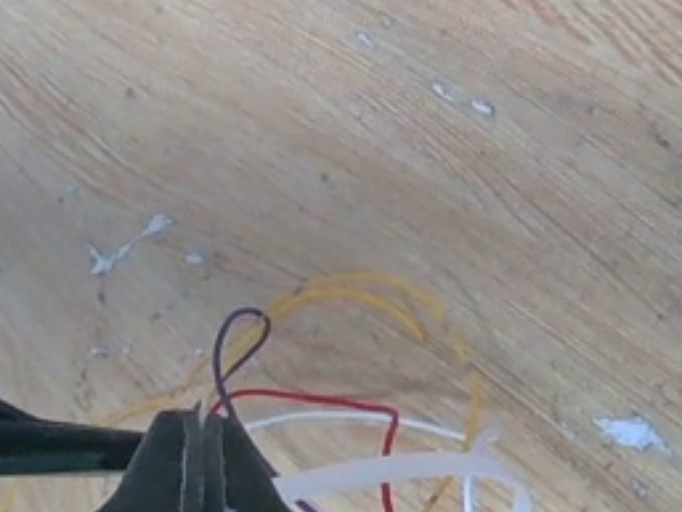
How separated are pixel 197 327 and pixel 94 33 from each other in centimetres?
14.7

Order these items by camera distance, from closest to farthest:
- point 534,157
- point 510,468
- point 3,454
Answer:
point 3,454, point 510,468, point 534,157

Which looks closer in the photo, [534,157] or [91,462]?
[91,462]

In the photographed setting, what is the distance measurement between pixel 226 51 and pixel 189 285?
88mm

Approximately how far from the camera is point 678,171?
28.3 centimetres

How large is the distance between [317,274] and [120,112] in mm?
121

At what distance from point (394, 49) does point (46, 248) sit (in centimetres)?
15.9

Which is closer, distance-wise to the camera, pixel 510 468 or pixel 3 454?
pixel 3 454

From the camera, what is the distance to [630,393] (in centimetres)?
27.3

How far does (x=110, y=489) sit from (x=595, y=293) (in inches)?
6.98

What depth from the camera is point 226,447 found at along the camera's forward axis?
12.4 centimetres

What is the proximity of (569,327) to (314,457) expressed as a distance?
3.36 inches

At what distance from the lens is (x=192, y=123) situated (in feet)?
1.252

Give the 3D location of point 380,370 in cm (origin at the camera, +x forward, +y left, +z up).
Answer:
(31.2, -1.1, -3.4)

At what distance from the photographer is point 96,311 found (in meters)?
0.380

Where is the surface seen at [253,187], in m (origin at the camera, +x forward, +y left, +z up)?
(0.357, 0.031, 0.023)

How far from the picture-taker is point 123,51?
0.412 metres

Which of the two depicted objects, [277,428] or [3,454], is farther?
[277,428]

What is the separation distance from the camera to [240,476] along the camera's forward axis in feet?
0.371

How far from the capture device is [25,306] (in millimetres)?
402

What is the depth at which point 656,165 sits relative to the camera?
0.287 m

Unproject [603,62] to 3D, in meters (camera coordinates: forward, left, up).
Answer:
(0.303, -0.073, 0.054)

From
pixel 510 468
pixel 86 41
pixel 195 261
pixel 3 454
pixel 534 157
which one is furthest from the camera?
pixel 86 41
